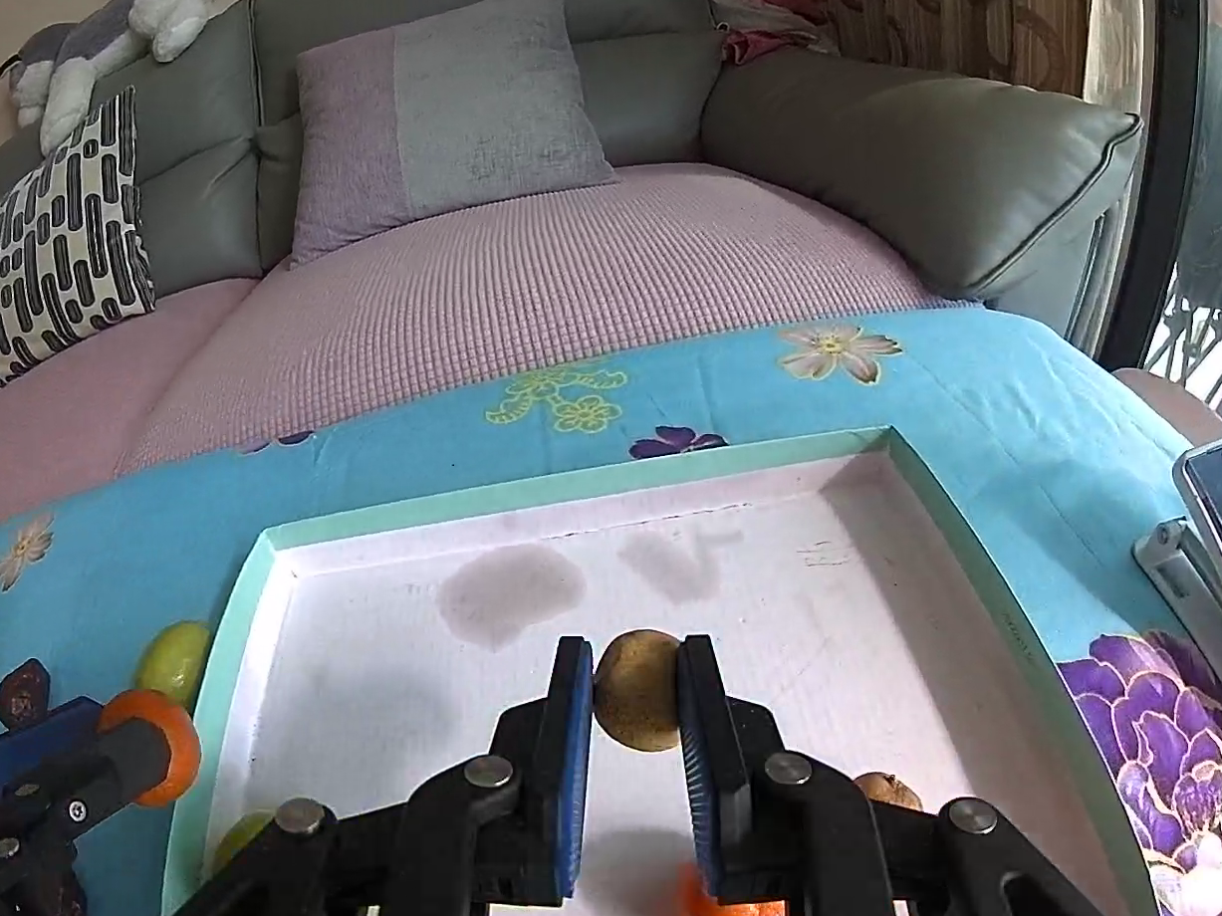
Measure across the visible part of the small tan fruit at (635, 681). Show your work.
True size ≈ 2.5 cm
Edges: (635, 630), (636, 749)
Size in the image = √((636 − 635)² + (749 − 630)²) = 119 px
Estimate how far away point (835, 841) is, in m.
0.061
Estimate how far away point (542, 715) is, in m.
0.096
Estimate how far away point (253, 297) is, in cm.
59.6
